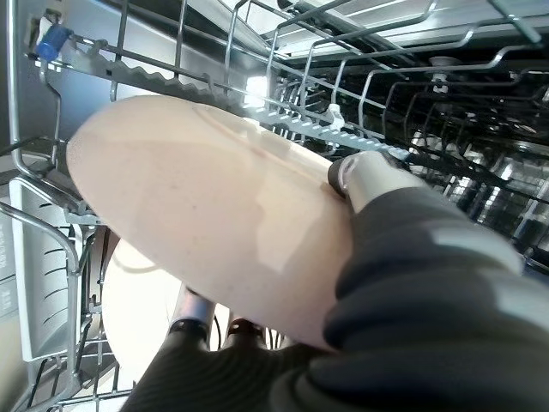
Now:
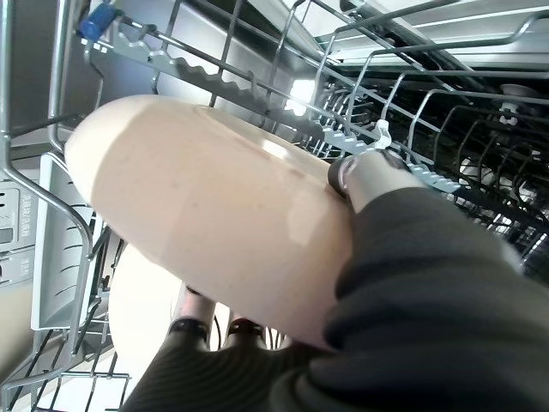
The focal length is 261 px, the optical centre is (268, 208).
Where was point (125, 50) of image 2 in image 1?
[84, 66]
